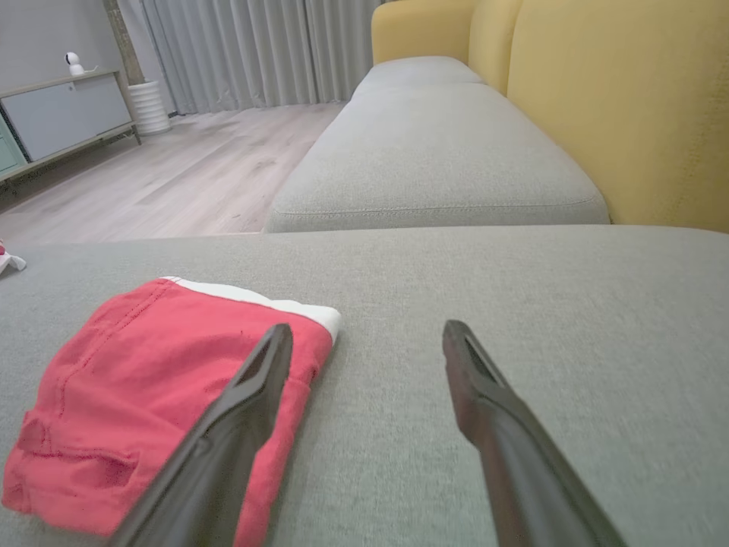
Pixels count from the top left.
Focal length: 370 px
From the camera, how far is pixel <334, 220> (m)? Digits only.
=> 0.6
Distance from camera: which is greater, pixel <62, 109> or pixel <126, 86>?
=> pixel <126, 86>
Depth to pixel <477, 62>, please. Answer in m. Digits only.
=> 1.9
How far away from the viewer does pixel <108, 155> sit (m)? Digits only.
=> 2.7
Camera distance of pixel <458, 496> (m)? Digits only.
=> 0.2
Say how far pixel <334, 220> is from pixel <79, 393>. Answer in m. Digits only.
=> 0.4
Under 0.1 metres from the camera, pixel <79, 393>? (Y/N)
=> N
